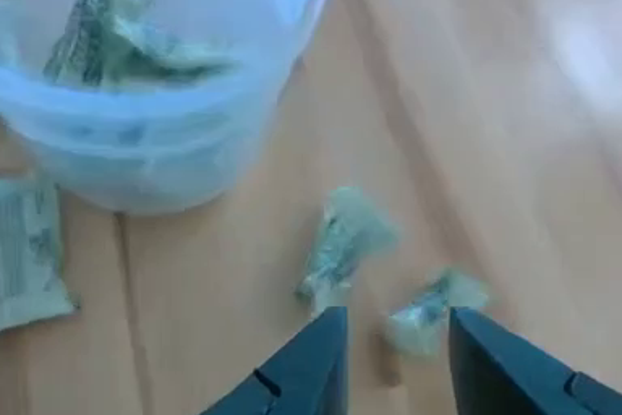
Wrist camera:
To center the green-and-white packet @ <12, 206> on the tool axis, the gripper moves 5 inches left and 0 inches up.
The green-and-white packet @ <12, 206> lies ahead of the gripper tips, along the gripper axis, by 3 inches.
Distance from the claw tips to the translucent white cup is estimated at 3 inches.
